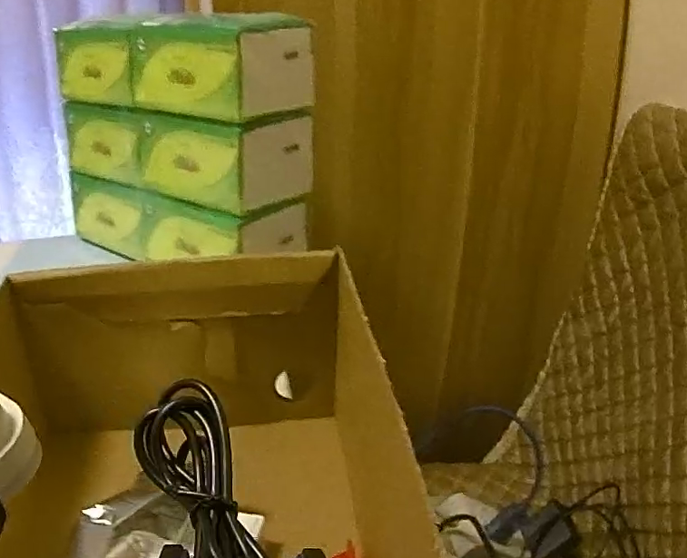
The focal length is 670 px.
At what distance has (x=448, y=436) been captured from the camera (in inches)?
39.05

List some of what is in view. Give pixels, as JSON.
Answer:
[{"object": "coiled black audio cable", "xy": [214, 492]}]

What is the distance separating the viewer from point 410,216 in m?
0.825

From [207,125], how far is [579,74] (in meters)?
0.488

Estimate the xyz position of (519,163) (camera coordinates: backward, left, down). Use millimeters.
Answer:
(-828, -221, -148)

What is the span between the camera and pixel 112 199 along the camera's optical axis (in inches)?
26.03

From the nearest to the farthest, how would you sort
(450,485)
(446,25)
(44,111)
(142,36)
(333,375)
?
(333,375) < (142,36) < (446,25) < (450,485) < (44,111)

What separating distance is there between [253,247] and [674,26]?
1.784 ft

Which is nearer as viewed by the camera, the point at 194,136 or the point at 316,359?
the point at 316,359

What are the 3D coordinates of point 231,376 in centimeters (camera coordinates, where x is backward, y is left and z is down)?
(-43.3, 7.2, 6.2)

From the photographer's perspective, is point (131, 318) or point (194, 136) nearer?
point (131, 318)

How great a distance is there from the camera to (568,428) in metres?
0.803

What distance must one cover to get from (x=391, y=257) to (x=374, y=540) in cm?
54.3

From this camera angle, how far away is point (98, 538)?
11.03 inches

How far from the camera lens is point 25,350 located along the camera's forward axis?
1.322 feet

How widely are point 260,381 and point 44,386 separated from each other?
0.146 metres

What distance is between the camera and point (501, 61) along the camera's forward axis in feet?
2.496

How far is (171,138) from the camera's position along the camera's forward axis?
57.8 cm
